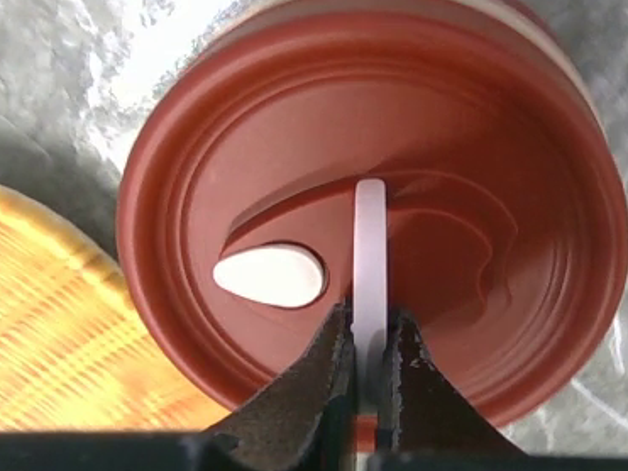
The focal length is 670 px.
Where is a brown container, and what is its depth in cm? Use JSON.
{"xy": [405, 73], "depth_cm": 12.7}
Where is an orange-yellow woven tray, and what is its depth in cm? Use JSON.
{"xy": [4, 324], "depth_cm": 26.2}
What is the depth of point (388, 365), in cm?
10.8
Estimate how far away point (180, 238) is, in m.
0.146
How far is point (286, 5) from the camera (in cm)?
13.0
